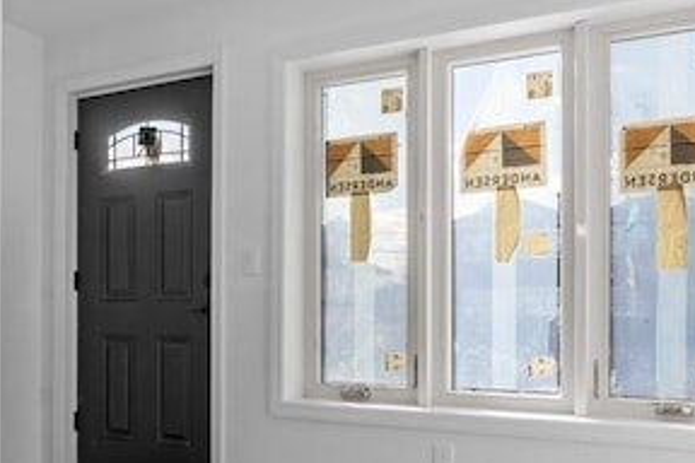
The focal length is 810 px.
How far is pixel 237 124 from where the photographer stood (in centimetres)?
378

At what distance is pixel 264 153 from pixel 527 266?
127 centimetres

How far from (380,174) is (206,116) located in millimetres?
951

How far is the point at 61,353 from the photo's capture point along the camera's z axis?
13.9 ft

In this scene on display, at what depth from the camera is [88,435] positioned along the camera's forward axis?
13.7 ft

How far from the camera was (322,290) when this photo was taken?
371 cm

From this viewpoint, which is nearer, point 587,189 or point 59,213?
point 587,189

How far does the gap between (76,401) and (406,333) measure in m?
1.92

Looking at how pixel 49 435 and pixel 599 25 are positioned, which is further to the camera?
pixel 49 435

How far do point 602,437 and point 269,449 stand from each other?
1.43 m

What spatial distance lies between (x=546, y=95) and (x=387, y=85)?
70 cm

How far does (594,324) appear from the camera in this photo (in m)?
3.11

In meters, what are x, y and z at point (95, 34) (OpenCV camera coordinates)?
(-1.32, -1.01, 4.23)

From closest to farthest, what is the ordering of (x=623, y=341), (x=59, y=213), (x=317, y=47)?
(x=623, y=341), (x=317, y=47), (x=59, y=213)

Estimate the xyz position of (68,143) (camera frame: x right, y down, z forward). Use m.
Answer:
(-1.51, -0.47, 4.34)

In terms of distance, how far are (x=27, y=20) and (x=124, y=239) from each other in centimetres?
121

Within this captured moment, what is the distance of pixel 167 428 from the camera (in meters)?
3.93

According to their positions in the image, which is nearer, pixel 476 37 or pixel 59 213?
pixel 476 37

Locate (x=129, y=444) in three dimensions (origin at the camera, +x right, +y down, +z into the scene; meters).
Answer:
(-1.13, 1.11, 4.03)

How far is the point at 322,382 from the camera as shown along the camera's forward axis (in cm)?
366

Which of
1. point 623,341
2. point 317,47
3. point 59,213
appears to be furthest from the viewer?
point 59,213

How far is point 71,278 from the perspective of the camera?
4.28m

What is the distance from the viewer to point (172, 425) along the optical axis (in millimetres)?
3918
